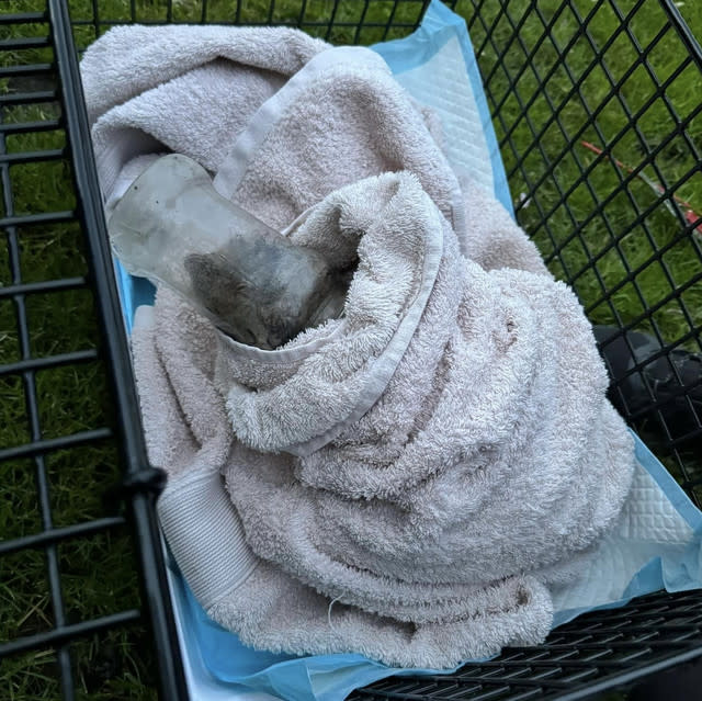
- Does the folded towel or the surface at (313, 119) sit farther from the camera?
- The surface at (313, 119).
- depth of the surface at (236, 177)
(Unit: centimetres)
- Approx. 93.6 cm.
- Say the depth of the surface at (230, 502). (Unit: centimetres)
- Approx. 86.7 cm.
